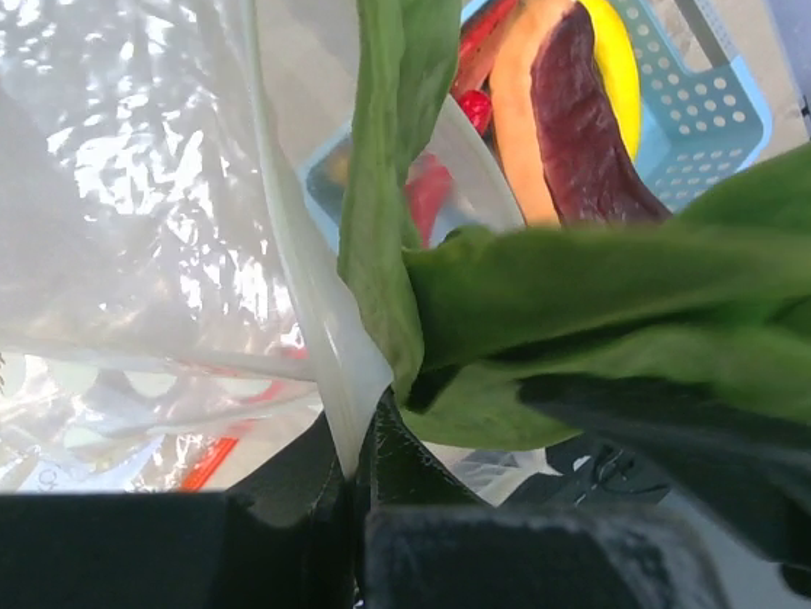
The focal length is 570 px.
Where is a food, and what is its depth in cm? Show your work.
Position in the image: (567, 166)
Endpoints: (495, 142), (606, 98)
Apparent size = sqrt((606 - 495)^2 + (142 - 98)^2) = 119 px
Real size ≈ 7.9 cm
Distance = focal length * real size / apparent size = 570 * 7.9 / 119 = 37.8 cm
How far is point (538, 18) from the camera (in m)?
0.378
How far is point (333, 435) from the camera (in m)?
0.101
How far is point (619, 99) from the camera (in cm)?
41.5
